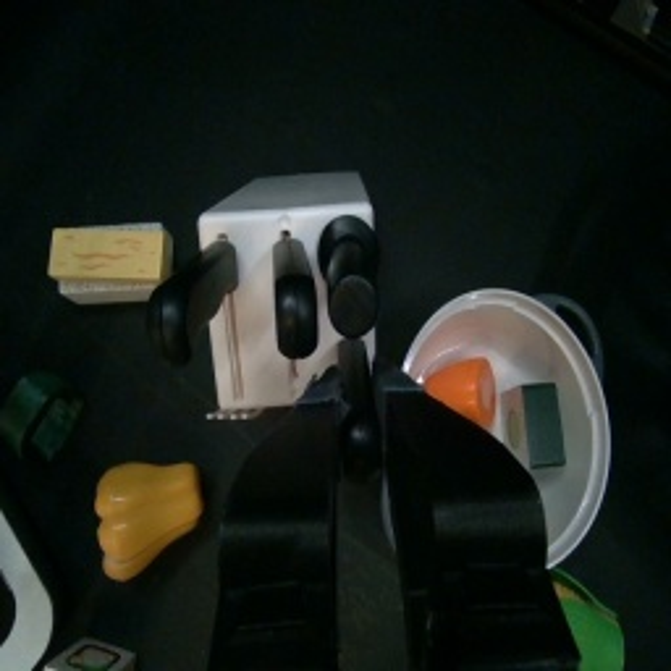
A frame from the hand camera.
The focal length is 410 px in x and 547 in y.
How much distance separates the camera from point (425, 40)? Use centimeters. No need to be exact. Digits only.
34
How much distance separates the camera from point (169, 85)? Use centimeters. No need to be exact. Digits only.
35
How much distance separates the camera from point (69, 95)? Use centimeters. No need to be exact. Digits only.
35
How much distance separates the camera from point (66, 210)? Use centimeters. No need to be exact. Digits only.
33
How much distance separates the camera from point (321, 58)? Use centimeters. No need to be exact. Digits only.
34
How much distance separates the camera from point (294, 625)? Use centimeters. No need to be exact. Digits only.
7
